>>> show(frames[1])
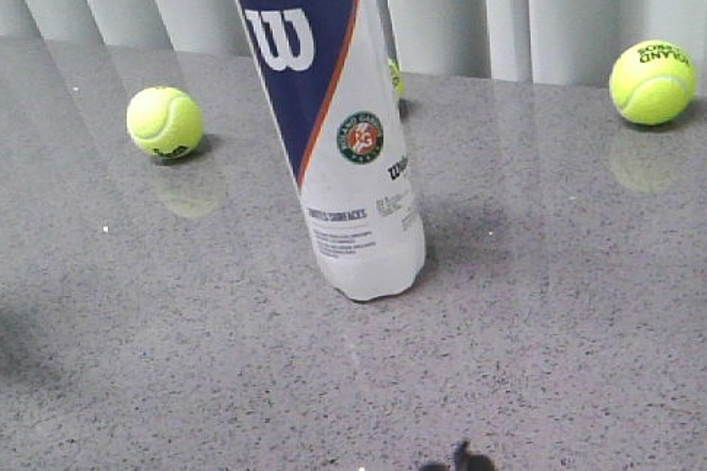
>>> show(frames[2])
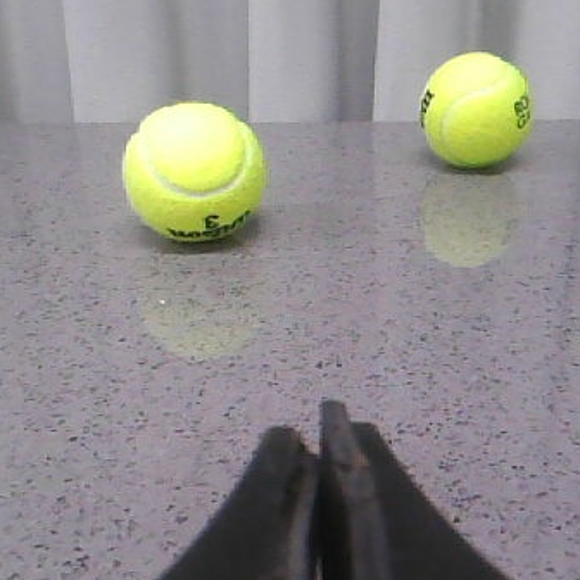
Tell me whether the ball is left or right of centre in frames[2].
Left
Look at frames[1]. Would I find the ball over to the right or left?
Right
